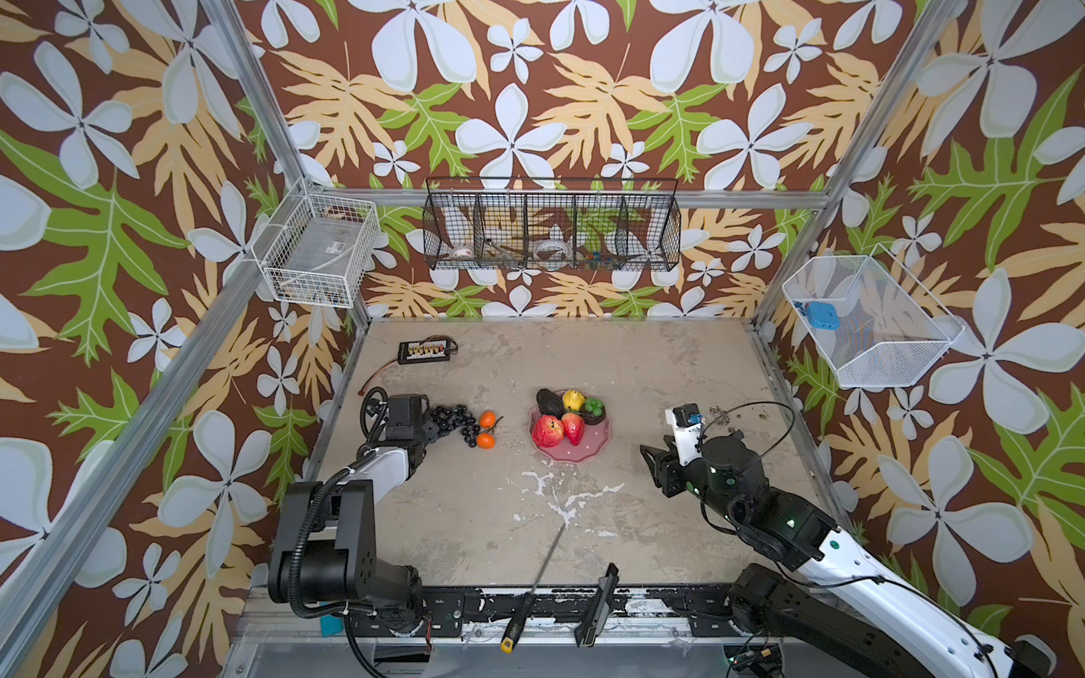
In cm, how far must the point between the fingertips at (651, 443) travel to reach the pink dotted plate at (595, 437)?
23.2
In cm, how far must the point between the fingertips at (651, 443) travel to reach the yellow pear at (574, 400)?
27.0
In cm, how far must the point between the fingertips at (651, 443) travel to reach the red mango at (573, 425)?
22.3
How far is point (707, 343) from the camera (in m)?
1.181
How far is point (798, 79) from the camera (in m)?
0.780
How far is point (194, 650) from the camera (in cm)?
64.6
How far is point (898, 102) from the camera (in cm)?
78.1
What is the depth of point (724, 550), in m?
0.834
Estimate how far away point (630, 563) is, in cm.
81.5
